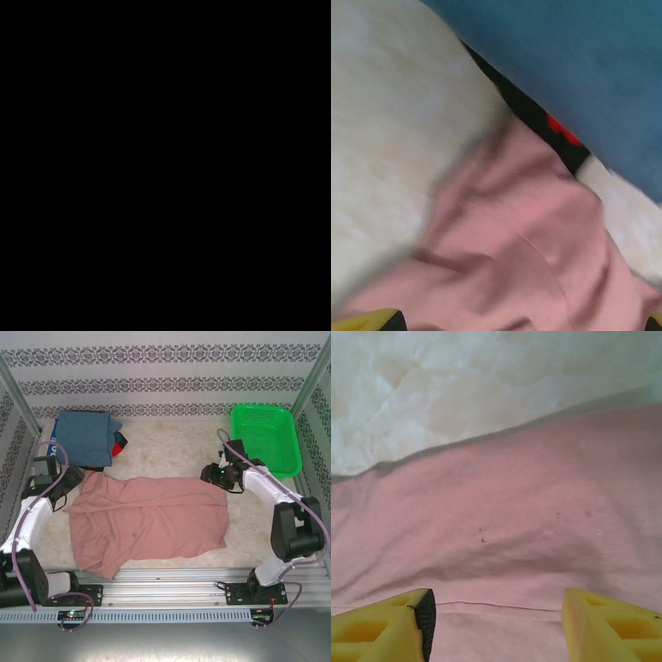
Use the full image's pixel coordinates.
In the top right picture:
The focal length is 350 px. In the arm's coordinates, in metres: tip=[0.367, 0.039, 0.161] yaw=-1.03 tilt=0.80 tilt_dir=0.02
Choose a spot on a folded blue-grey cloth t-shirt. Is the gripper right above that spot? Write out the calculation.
Folded blue-grey cloth t-shirt: pixel (642, 68)
Where the gripper would land: (423, 300)
Offset right in the picture ≈ 0.096 m
Offset up in the picture ≈ 0.133 m
Picture right, in the arm's axes = (cos(yaw), sin(yaw)) = (cos(-1.03), sin(-1.03)) = (0.515, -0.857)
Picture up, in the arm's axes = (-sin(yaw), cos(yaw)) = (0.857, 0.515)
Move = offset right × picture right + offset up × picture up = 0.096 × (0.515, -0.857) + 0.133 × (0.857, 0.515) = (0.163, -0.014) m
Goal = tip + move = (0.367, 0.039) + (0.163, -0.014) = (0.530, 0.025) m
Distance to move = √(0.163² + (-0.014)²) = 0.164 m
Lined up (within 0.02 m)? 0.164 ≥ 0.02, so no
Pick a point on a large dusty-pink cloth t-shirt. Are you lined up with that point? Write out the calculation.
Large dusty-pink cloth t-shirt: pixel (528, 296)
Where the gripper would land: (423, 300)
Offset right in the picture ≈ 0.067 m
Offset up in the picture ≈ 0.002 m
Picture right, in the arm's axes = (cos(yaw), sin(yaw)) = (cos(-1.03), sin(-1.03)) = (0.515, -0.857)
Picture up, in the arm's axes = (-sin(yaw), cos(yaw)) = (0.857, 0.515)
Move = offset right × picture right + offset up × picture up = 0.067 × (0.515, -0.857) + 0.002 × (0.857, 0.515) = (0.036, -0.056) m
Goal = tip + move = (0.367, 0.039) + (0.036, -0.056) = (0.403, -0.017) m
Distance to move = √(0.036² + (-0.056)²) = 0.067 m
Lined up (within 0.02 m)? 0.067 ≥ 0.02, so no
